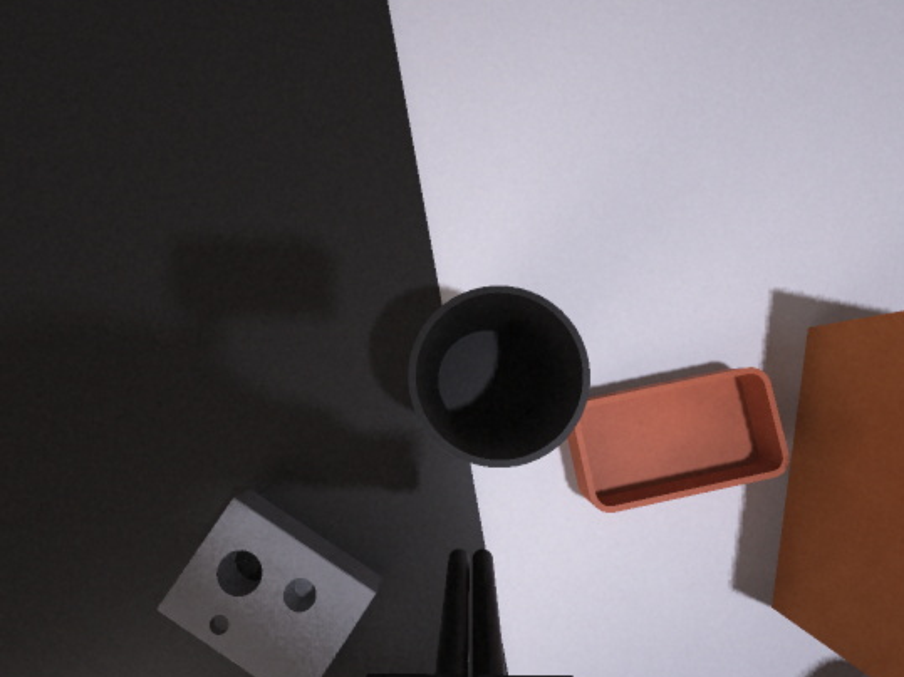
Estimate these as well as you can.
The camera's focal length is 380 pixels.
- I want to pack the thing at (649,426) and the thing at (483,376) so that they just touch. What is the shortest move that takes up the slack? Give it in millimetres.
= 14
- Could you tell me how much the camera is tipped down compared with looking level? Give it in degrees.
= 82
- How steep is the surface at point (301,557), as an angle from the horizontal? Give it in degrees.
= 1
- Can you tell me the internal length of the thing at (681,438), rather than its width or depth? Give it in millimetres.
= 92
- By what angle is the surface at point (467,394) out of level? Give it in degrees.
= 0
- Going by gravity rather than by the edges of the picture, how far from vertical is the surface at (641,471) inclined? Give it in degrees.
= 90
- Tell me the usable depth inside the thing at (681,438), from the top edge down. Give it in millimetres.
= 15
